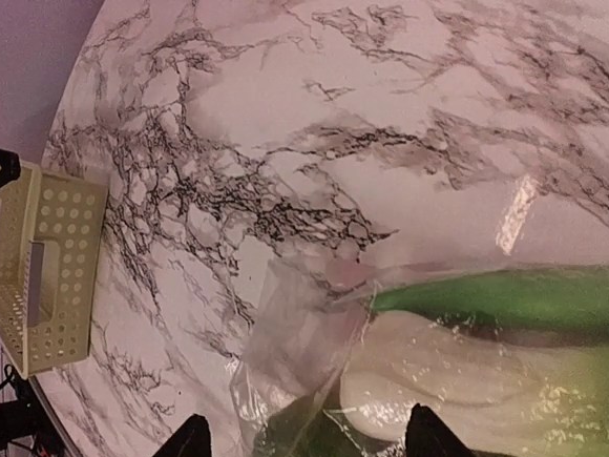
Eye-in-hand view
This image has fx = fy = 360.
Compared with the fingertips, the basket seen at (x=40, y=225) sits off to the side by 225 millimetres left.
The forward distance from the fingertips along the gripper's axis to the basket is 179 millimetres.
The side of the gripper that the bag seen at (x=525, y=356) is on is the right.
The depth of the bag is 127 millimetres.
